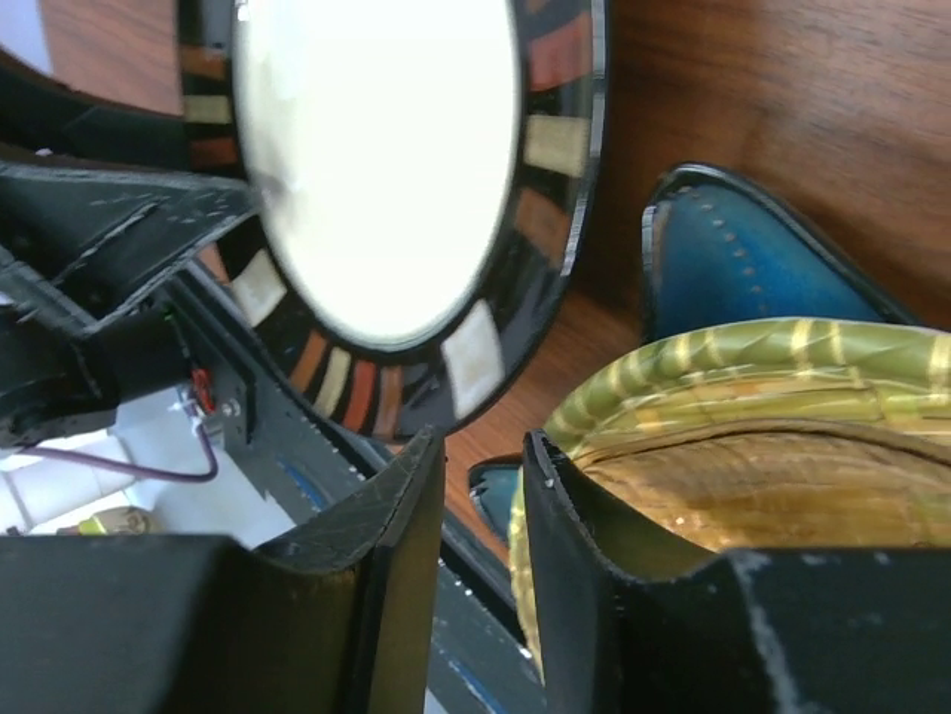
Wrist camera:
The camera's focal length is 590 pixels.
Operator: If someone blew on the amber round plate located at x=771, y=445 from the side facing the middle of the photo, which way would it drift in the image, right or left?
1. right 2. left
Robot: 1
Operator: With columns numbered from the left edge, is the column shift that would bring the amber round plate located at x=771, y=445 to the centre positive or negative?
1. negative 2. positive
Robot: 1
